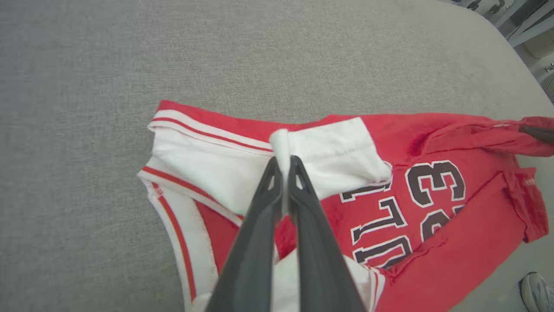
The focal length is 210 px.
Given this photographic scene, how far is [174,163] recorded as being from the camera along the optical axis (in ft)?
0.423

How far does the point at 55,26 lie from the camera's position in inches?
6.57

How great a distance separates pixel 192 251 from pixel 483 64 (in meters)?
0.504

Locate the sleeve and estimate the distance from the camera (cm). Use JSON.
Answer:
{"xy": [333, 147], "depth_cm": 11.7}

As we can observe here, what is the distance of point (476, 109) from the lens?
0.919 ft

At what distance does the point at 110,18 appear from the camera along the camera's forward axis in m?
0.182

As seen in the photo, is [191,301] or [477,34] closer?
[191,301]

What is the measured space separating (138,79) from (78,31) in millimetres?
73

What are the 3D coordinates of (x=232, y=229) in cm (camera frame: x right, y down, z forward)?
(-3.0, 5.7, 14.6)

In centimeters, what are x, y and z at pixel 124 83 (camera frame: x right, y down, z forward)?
(-12.0, -5.1, 16.3)

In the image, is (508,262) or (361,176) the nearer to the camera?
(361,176)

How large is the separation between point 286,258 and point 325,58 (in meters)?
0.201

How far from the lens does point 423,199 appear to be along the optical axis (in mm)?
200

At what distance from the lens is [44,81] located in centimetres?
14.9

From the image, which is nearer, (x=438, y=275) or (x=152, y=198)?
(x=152, y=198)

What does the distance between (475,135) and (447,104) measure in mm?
51

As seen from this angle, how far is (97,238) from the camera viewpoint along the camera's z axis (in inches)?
4.98

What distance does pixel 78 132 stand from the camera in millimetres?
143
